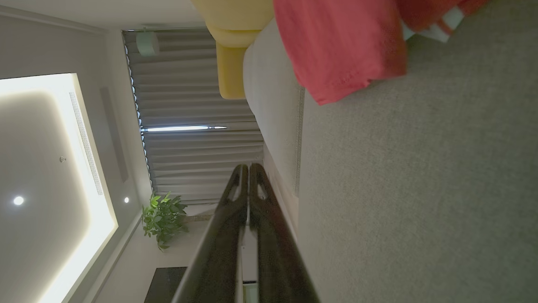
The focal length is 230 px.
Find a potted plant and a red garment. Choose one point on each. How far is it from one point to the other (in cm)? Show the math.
Potted plant: pixel (163, 214), depth ≈ 338.8 cm
Red garment: pixel (338, 1), depth ≈ 13.8 cm
Offset across the image ≈ 162.0 cm
Depth offset = 338.8 - 13.8 = 325.0 cm
Distance = √(offset across the image² + depth offset²) = √(162.0² + 325.0²) = 363.1 cm
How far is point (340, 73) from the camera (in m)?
0.18
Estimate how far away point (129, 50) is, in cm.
333.9
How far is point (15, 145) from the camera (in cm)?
204.4
